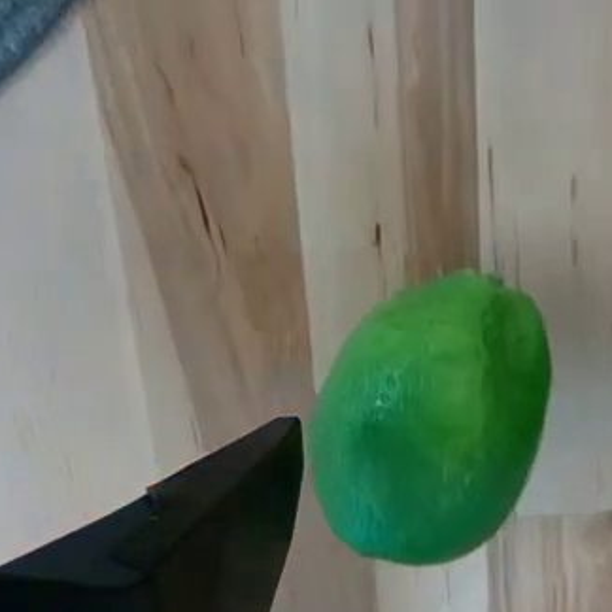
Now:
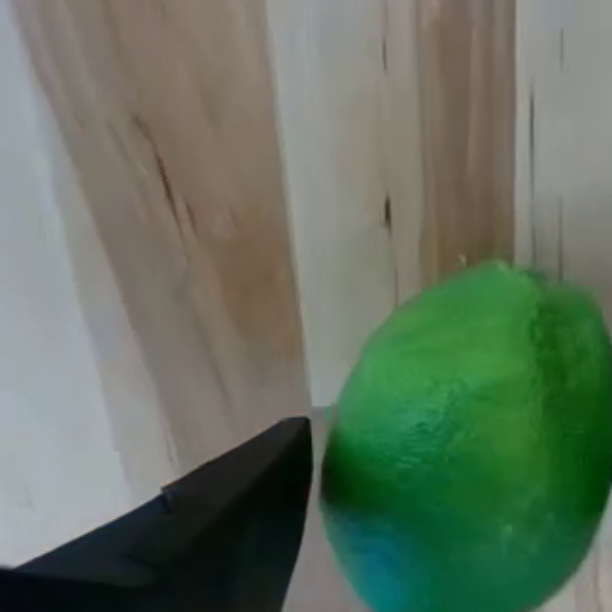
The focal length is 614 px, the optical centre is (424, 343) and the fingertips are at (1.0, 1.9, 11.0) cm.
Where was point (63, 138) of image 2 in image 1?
[123, 177]
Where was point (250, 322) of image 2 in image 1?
[266, 322]
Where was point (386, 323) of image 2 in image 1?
[371, 311]
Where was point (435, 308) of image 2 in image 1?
[415, 296]
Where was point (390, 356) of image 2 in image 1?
[372, 331]
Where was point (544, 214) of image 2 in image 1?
[503, 235]
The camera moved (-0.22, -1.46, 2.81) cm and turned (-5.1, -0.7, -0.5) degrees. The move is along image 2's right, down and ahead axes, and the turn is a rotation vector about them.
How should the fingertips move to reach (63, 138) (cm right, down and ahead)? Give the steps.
In image 1: (123, 177)
Lens distortion: small
Corrected for the turn = (123, 177) rotated by (5.1, 0.7, 0.5) degrees = (125, 115)
Disparity in x = 125 - 63 = 62 px
Pixels from centre = 125 - 424 = -299 px
Depth = (focal length * move right - pixels from centre * move ahead) / disparity = (614 * (-0.22) - (-299) * 2.81) / 62 = (-135.08 - (-840.19)) / 62 = 705.11 / 62 = 11.4 cm
Right of the camera = (x - centre x) * depth / focal length = (63 - 424) * 11.4 / 614 = -6.7 cm
Down from the camera = (y - centre y) * depth / focal length = (138 - 343) * 11.4 / 614 = -3.8 cm
Offset = (right, down, depth) - fingertips = (-6.7, -3.8, 11.4) - (1.0, 1.9, 11.0) = (-7.7, -5.7, 0.4) cm
Would the fingertips close on that exact spot? no
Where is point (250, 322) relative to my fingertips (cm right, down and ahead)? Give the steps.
In image 1: (266, 322)
Lens distortion: small
Corrected for the turn = (266, 322) rotated by (5.1, 0.7, 0.5) degrees = (273, 266)
Disparity in y = 266 - 322 = -56 px
Pixels from centre = 266 - 343 = -77 px
Depth = (focal length * move down - pixels from centre * move ahead) / disparity = (614 * (-1.46) - (-77) * 2.81) / (-56) = (-896.44 - (-216.37)) / (-56) = -680.07 / (-56) = 12.1 cm
Right of the camera = (x - centre x) * depth / focal length = (250 - 424) * 12.1 / 614 = -3.4 cm
Down from the camera = (y - centre y) * depth / focal length = (322 - 343) * 12.1 / 614 = -0.4 cm
Offset = (right, down, depth) - fingertips = (-3.4, -0.4, 12.1) - (1.0, 1.9, 11.0) = (-4.4, -2.3, 1.1) cm
Would the fingertips close on that exact spot? no
